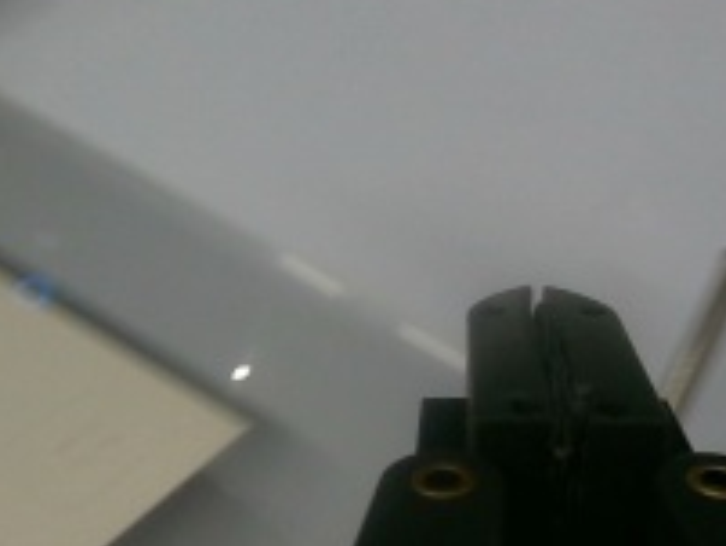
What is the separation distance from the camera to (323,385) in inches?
7.95

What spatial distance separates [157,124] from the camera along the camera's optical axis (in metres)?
0.271

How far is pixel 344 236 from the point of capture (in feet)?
0.748

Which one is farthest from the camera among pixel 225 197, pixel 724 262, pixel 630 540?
pixel 225 197

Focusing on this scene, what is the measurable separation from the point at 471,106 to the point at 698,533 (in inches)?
7.84

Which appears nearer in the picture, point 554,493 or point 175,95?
point 554,493

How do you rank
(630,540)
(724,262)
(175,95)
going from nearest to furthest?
(630,540) → (724,262) → (175,95)

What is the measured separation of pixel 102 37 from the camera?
0.305m

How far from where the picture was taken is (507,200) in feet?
0.732

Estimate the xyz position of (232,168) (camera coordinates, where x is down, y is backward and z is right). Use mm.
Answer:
(-32, -253, -39)

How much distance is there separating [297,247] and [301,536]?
84mm

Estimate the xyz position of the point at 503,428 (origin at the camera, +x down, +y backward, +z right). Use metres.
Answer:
(0.016, -0.078, 0.014)

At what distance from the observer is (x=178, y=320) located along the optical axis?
0.224 m

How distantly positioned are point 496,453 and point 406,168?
0.167m

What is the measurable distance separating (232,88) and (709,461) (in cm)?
23.1

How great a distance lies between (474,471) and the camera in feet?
0.241

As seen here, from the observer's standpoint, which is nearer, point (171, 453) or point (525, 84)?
point (171, 453)

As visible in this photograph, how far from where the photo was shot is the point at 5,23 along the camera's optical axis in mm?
321

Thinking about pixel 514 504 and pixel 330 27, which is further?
pixel 330 27

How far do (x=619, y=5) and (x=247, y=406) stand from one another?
0.179m

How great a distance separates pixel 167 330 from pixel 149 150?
0.072 meters

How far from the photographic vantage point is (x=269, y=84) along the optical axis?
0.271 m

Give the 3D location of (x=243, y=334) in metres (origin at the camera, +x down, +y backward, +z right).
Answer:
(0.017, -0.216, -0.031)
